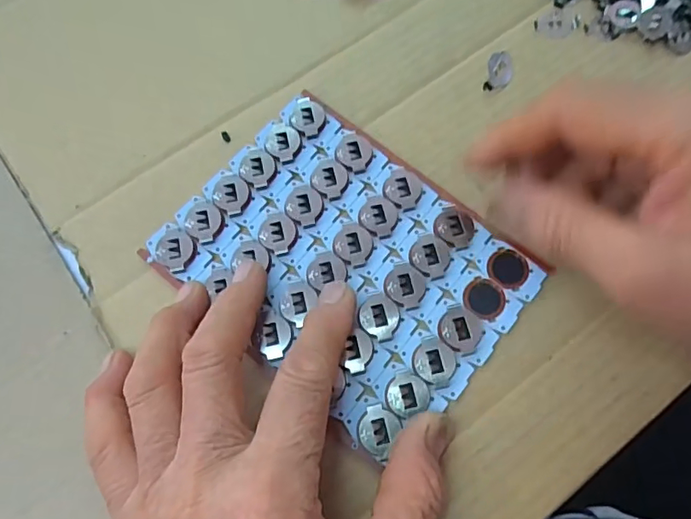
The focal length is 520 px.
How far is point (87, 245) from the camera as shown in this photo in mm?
245

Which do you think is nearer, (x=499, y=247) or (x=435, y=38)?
(x=499, y=247)

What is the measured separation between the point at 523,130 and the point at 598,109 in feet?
0.08

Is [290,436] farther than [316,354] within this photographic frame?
No

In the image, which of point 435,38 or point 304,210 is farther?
point 435,38

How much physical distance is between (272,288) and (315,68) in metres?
0.12

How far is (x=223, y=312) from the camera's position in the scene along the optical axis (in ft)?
0.63

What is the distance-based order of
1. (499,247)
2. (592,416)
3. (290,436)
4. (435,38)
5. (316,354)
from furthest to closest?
1. (435,38)
2. (499,247)
3. (592,416)
4. (316,354)
5. (290,436)

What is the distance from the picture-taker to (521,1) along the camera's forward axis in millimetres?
283

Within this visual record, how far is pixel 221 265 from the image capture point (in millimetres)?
235

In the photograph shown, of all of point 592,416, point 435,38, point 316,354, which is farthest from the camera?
point 435,38

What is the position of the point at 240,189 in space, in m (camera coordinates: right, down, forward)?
(-0.050, -0.033, 0.245)

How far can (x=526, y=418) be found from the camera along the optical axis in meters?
0.21

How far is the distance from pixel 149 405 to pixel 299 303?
0.242 feet

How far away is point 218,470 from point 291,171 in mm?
140

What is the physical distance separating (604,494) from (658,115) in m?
0.29

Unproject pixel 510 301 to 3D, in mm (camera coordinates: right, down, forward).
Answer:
(72, 18, 226)

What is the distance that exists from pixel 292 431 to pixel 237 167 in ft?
0.44

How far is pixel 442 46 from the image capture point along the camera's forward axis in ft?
0.91

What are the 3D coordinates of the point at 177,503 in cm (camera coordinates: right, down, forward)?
(-5.3, 7.6, 16.1)

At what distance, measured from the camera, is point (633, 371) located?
8.55 inches

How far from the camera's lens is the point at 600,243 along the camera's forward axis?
17.8cm

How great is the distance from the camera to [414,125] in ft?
0.86
